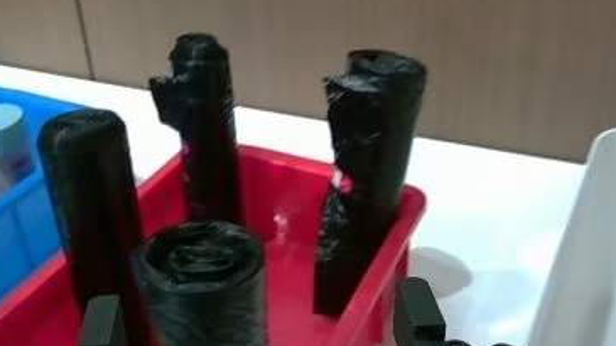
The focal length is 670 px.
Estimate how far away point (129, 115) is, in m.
0.698
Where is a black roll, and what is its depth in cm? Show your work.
Pixel: (199, 267)
Edges: (153, 341), (265, 336)
Size in the image = sqrt((265 - 153)^2 + (341 - 336)^2) = 112 px
Real size ≈ 4.1 cm
Distance from the camera = focal length * real size / size in the image = 670 * 4.1 / 112 = 24.5 cm
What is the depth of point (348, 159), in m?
0.387
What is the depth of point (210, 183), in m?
0.453
